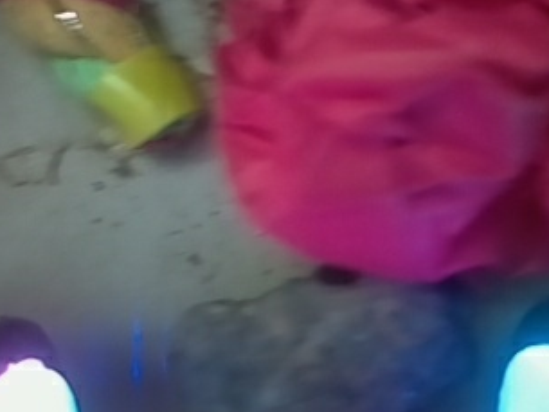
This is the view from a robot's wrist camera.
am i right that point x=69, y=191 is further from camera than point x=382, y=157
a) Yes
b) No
a
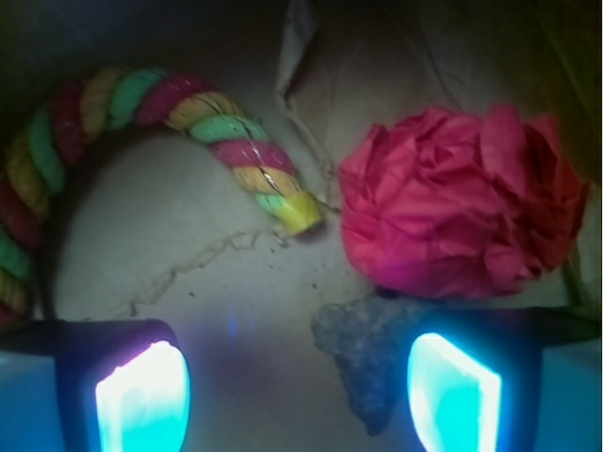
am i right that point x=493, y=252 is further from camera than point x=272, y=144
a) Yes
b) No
b
